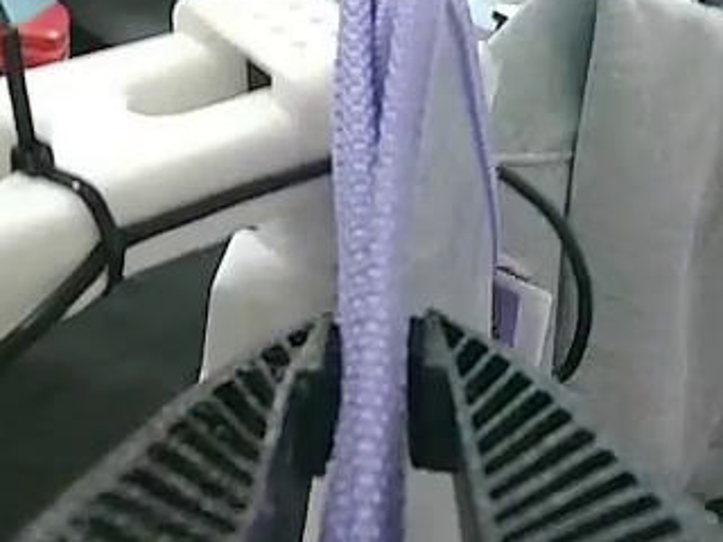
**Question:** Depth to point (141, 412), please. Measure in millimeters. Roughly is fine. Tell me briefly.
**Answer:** Approximately 480 mm.

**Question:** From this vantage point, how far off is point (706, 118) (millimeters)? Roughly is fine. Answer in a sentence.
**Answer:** It's roughly 548 mm from the lens.

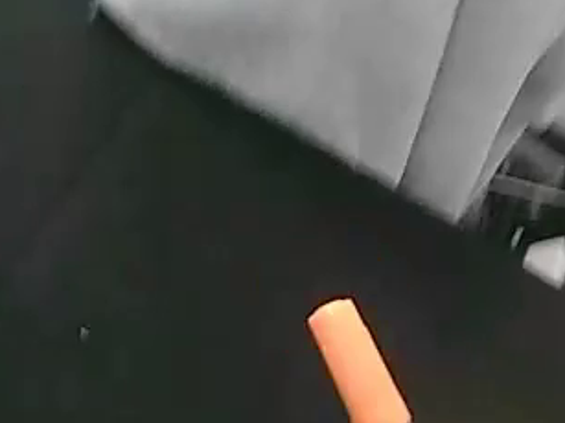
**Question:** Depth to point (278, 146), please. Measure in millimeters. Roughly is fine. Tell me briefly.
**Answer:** Approximately 471 mm.

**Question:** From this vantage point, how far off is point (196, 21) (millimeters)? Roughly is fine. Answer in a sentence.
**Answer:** It's roughly 471 mm from the lens.

